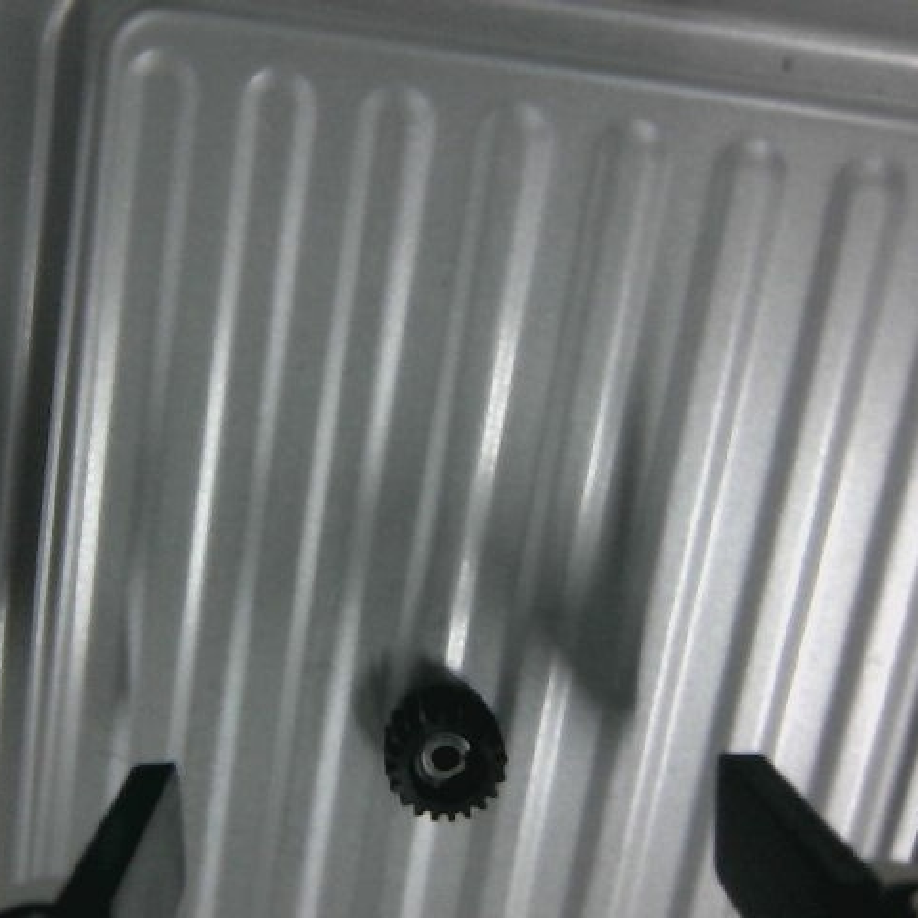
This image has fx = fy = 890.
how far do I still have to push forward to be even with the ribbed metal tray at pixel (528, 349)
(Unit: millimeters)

6 millimeters.

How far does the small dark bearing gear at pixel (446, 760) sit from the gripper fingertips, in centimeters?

0.4 centimeters.

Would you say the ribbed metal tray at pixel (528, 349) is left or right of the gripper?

Right.

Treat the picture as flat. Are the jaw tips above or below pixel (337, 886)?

Above.

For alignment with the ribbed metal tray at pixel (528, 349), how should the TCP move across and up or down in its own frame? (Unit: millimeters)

15 millimeters to the right, then 77 millimeters up.

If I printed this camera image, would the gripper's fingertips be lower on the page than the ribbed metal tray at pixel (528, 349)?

Yes.

